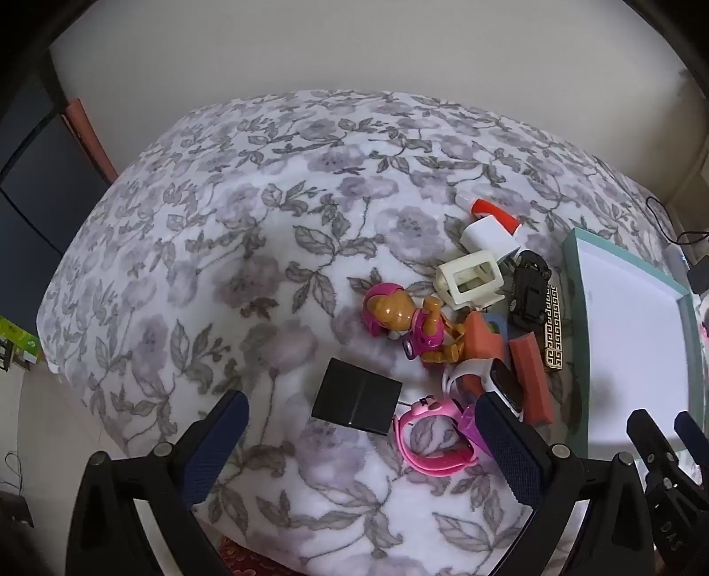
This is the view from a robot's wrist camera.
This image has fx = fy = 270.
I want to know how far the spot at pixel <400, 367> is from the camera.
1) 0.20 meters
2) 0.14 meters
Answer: 1
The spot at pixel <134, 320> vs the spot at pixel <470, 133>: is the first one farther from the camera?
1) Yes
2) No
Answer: 2
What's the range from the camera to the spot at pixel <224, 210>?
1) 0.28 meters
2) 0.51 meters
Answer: 1
